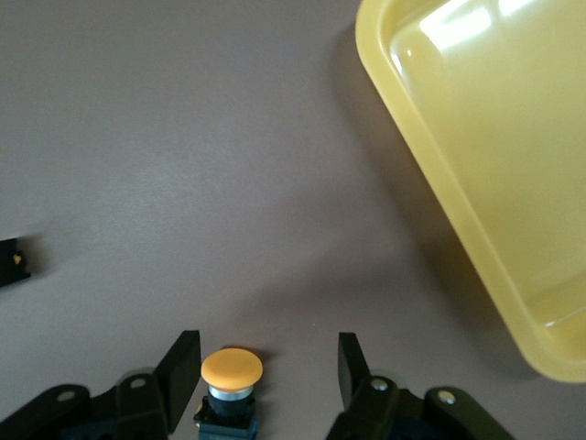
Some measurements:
<question>What is the depth value of the yellow tray seen at column 485, row 137 (cm)? Roughly is fine. Say it as you would aloud.</question>
<answer>Twenty-two centimetres.</answer>
<question>What is the distance between the camera and the spot at column 247, row 304 (cm)? Roughly is fine. Say it as you would aloud.</question>
<answer>Twenty-four centimetres.</answer>
<question>How long would a straight line from the yellow tray seen at column 485, row 137 to the spot at column 348, row 272 be (cm)? Roughly is fine. Say it as you would aloud.</question>
<answer>Twelve centimetres.</answer>
<question>What's the length of the vector from the spot at column 311, row 368 to the spot at column 525, row 83 (cm)? Roughly is fine. Say it as you would aloud.</question>
<answer>Twenty-three centimetres.</answer>
<question>please estimate depth for the spot at column 348, row 272
Answer in cm. Roughly is fine. Say it as you would aloud.</question>
<answer>Twenty-four centimetres.</answer>
<question>Say the depth of the spot at column 569, row 401. Answer in cm. Roughly is fine. Say it as you would aloud.</question>
<answer>Twenty-four centimetres.</answer>
